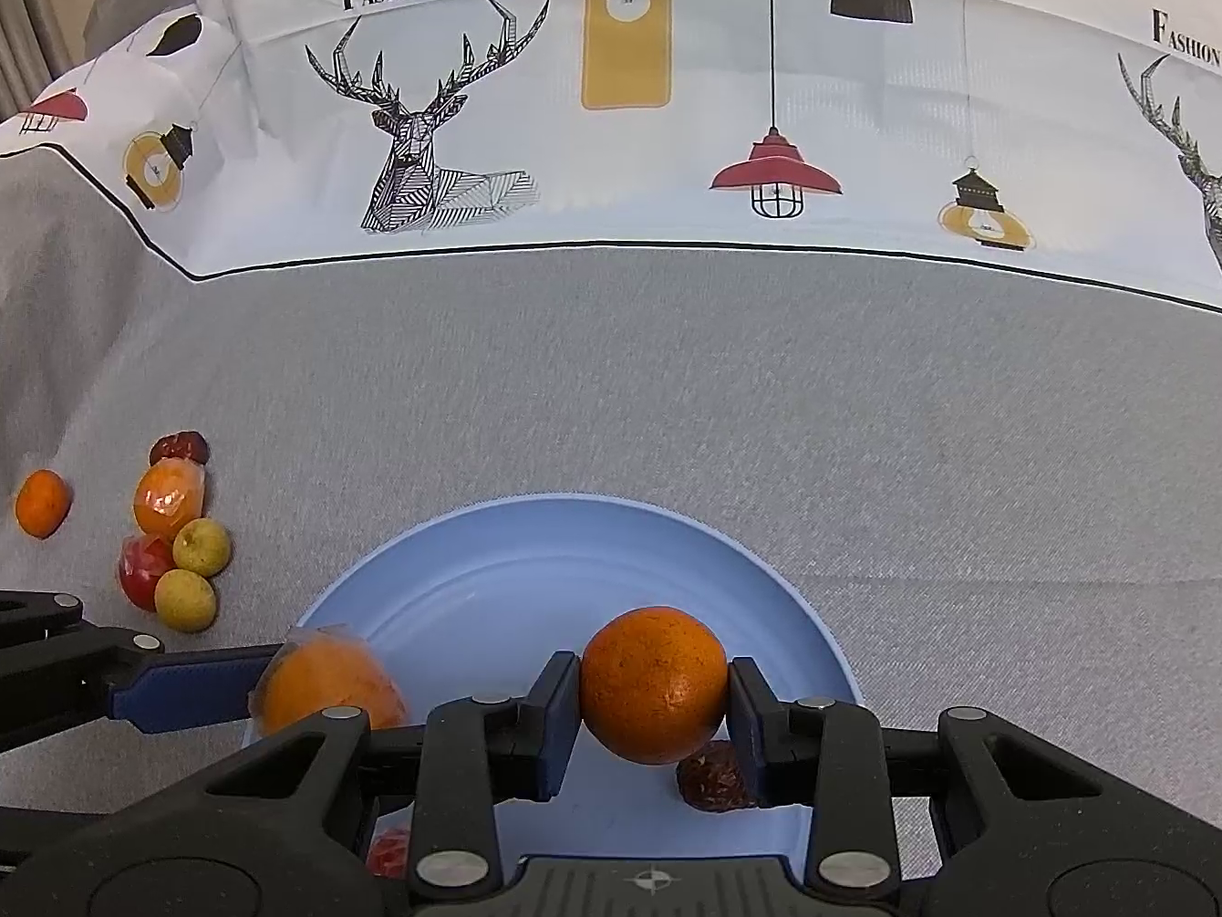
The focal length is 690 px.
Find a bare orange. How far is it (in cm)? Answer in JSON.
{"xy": [652, 684], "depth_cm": 13.3}
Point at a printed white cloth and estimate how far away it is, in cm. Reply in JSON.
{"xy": [751, 128], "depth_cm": 39.6}
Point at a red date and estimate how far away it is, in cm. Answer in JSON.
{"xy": [715, 780], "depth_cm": 19.0}
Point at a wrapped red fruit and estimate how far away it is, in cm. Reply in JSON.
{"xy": [139, 572], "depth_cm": 23.4}
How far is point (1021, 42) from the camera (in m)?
0.345
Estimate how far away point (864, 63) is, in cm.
37.1
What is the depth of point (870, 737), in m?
0.089
